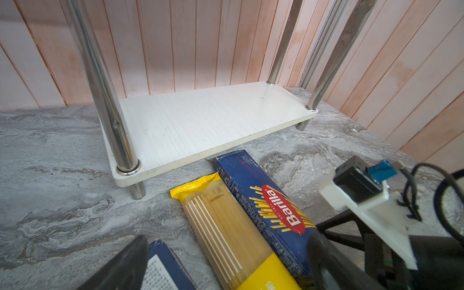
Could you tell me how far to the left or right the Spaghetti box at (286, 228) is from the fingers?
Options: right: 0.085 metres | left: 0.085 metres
right: 0.085 metres
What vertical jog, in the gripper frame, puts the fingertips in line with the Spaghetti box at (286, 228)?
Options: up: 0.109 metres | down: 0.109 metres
down: 0.109 metres
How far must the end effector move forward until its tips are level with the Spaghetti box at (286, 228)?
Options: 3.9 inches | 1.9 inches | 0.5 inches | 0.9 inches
3.9 inches
